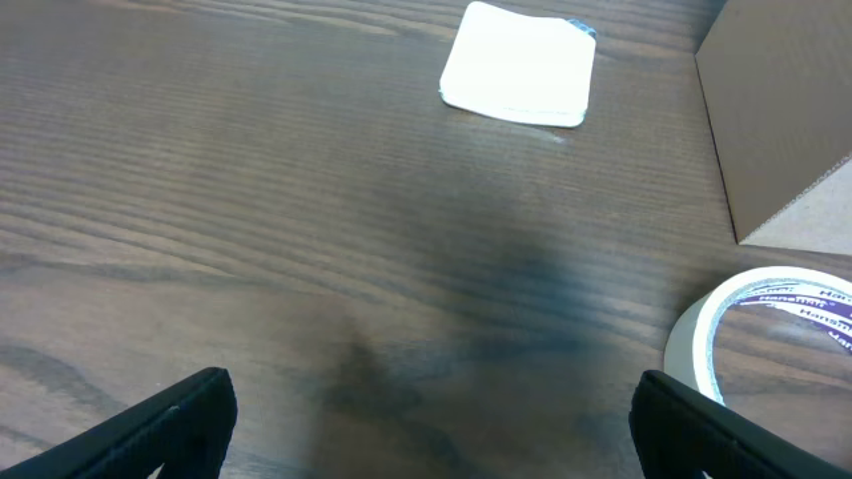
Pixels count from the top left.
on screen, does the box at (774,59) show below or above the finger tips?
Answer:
Above.
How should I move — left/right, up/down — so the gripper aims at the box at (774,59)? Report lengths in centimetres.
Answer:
Right: 15.1 cm, up: 6.1 cm.
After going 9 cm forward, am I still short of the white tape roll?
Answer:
Nope.
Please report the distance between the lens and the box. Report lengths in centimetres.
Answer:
18.6 cm.
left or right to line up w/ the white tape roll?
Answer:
Right.
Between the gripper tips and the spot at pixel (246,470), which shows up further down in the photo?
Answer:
The spot at pixel (246,470).
